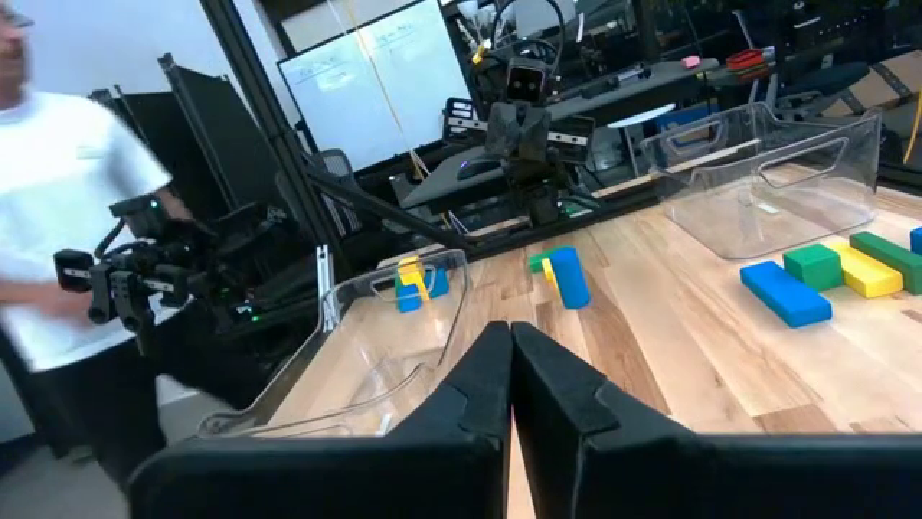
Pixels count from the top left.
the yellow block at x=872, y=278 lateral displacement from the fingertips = right by 29.9 centimeters
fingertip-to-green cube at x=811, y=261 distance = 38.8 centimeters
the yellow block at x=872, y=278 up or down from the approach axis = down
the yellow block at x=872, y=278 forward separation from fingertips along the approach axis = 23.7 centimeters
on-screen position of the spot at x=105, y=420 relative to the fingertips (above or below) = below
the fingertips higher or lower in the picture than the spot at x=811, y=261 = lower
